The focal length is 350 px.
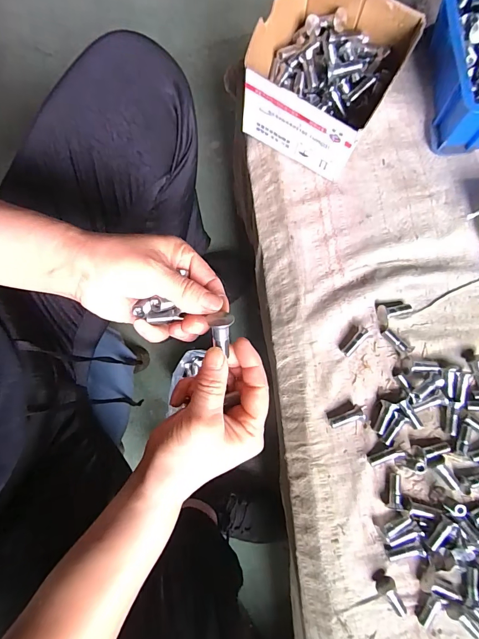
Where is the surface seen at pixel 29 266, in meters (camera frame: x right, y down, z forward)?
(-0.151, -0.037, 0.252)

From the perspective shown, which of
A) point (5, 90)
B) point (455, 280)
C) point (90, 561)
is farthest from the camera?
point (5, 90)

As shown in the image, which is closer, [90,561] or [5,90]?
[90,561]

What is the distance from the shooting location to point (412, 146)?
1.448 ft

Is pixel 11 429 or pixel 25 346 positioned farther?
pixel 25 346

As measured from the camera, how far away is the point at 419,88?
459mm

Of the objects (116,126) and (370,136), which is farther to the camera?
(370,136)

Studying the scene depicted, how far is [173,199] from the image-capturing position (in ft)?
1.419

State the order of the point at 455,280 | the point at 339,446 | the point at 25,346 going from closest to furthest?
the point at 25,346
the point at 339,446
the point at 455,280

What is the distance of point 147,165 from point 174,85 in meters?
0.080

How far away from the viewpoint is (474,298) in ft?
1.320

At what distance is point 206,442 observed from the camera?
0.743 feet

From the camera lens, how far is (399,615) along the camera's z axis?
32.5 cm

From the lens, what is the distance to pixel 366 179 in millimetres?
430

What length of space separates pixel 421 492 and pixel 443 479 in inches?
1.05

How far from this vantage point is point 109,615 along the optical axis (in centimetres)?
22.0

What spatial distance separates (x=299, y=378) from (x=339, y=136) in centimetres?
24.9

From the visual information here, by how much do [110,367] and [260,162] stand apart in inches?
13.66

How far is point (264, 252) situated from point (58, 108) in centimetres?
25.4

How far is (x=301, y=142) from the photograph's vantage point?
1.303 feet

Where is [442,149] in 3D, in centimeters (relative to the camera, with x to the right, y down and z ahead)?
(24.1, -20.0, 43.3)

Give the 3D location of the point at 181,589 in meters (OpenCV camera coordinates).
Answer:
(-0.057, 0.264, 0.319)

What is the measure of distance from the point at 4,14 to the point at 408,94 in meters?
0.954
